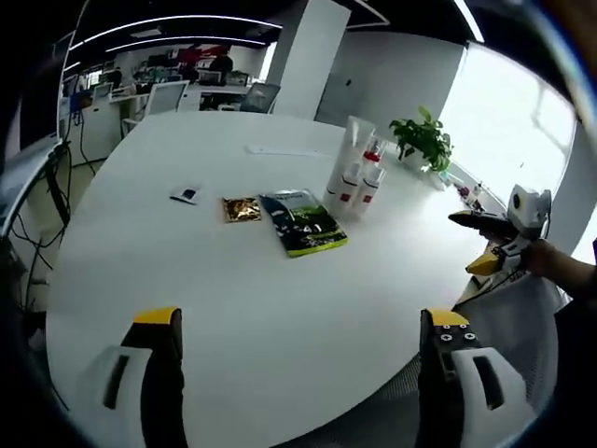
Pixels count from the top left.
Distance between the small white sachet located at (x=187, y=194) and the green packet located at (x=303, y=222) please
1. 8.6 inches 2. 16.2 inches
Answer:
1. 8.6 inches
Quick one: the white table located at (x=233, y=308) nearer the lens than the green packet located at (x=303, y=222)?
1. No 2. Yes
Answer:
2. Yes
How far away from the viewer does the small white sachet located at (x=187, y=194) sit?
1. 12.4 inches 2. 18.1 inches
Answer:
1. 12.4 inches
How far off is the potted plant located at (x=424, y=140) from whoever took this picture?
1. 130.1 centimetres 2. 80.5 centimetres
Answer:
2. 80.5 centimetres
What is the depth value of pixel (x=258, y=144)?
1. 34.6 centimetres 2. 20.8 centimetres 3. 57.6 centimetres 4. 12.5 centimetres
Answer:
3. 57.6 centimetres
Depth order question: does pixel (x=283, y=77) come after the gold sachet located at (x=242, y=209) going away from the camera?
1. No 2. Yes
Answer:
2. Yes
